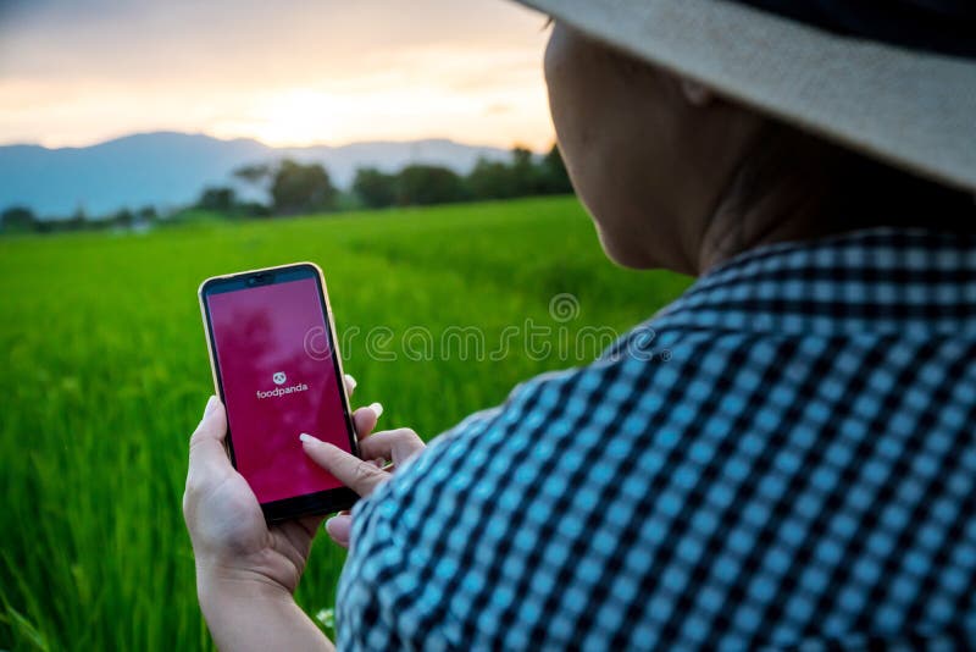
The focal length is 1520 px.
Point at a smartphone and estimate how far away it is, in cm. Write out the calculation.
Position in the image: (279, 385)
Endpoints: (258, 270), (304, 514)
Size in pixels = √((304 - 258)² + (514 - 270)²) = 248 px
Physical size ≈ 14.5 cm
Depth = focal length × physical size / size in pixels = 1520 × 14.5 / 248 = 88.9 cm
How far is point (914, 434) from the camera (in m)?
0.561
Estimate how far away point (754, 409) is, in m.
0.566
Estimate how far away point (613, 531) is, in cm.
56.5
